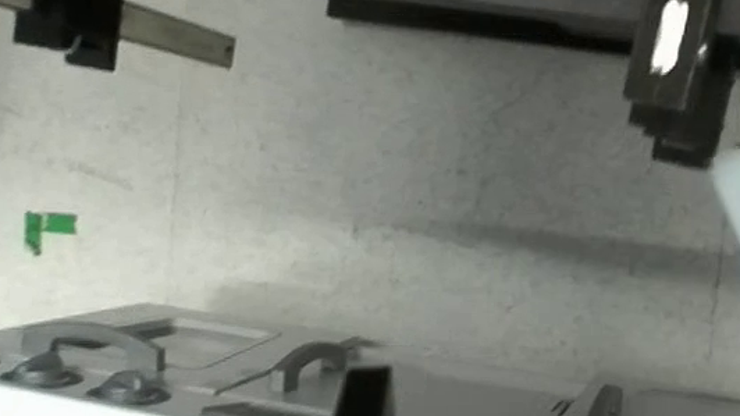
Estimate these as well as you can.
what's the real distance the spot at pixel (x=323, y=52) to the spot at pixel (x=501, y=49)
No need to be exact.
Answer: 19 cm
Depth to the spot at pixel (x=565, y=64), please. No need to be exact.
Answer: 98 cm
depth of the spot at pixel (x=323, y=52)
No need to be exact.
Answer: 108 cm
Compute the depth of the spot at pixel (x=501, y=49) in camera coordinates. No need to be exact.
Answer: 100 cm
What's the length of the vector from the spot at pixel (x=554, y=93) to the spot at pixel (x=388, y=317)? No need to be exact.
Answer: 28 cm
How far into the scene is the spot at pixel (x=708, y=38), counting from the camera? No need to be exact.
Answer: 27 cm
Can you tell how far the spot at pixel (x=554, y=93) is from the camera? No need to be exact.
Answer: 99 cm
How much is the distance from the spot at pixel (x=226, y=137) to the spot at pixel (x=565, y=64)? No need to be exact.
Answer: 37 cm
